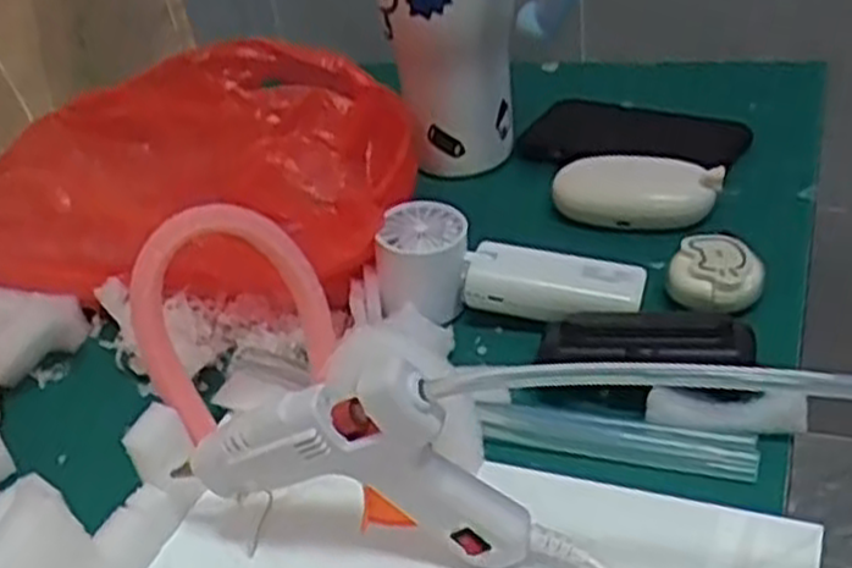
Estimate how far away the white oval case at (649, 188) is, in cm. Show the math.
Endpoints: (551, 187), (717, 198)
Physical size ≈ 10.8 cm
Size in the image = √((717 − 551)² + (198 − 187)²) = 166 px
Focal length ≈ 920 px
Depth = focal length × physical size / size in the image = 920 × 10.8 / 166 = 59.9 cm
